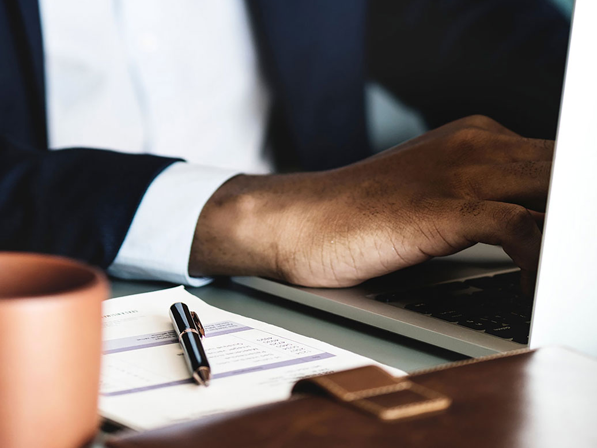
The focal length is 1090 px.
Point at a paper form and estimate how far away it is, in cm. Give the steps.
Location: (230, 356)
Opposite edges: (104, 362), (401, 372)
Span in pixels = sqrt((401 - 104)^2 + (372 - 362)^2) = 297 px
Physical span ≈ 19.4 cm
Depth = focal length * physical span / span in pixels = 1090 * 19.4 / 297 = 71.2 cm
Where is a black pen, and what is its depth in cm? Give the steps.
Location: (191, 342)
Opposite edges: (178, 302), (206, 386)
Span in pixels = sqrt((206 - 178)^2 + (386 - 302)^2) = 89 px
Physical span ≈ 5.8 cm
Depth = focal length * physical span / span in pixels = 1090 * 5.8 / 89 = 71.0 cm
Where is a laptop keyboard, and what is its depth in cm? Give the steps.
Location: (473, 304)
Opposite edges: (379, 293), (530, 312)
Span in pixels = sqrt((530 - 379)^2 + (312 - 293)^2) = 152 px
Physical span ≈ 12.0 cm
Depth = focal length * physical span / span in pixels = 1090 * 12.0 / 152 = 86.1 cm
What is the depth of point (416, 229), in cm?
89.1
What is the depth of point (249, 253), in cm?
94.6
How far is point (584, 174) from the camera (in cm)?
70.3
